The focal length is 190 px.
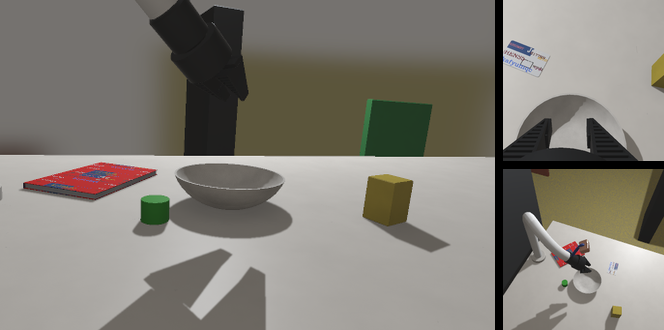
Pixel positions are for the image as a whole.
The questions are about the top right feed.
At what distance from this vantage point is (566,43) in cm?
38.8

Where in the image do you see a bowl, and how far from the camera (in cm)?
(571,120), 31.8 cm

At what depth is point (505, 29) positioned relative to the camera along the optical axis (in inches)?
15.14

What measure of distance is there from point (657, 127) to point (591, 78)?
149 millimetres

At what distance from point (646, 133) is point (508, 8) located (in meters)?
0.383

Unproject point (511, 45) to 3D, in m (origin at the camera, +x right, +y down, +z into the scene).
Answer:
(-0.144, -0.070, 0.369)

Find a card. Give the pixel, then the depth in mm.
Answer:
[524,58], 361 mm

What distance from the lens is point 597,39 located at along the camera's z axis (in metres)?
0.402

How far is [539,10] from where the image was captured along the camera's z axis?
41.5 cm

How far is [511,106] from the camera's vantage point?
0.321 meters

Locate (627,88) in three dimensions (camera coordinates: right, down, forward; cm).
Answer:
(8.5, 1.5, 36.3)

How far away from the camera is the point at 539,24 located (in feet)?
1.313

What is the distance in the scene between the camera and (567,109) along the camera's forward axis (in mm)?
314

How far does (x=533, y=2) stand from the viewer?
1.388 ft
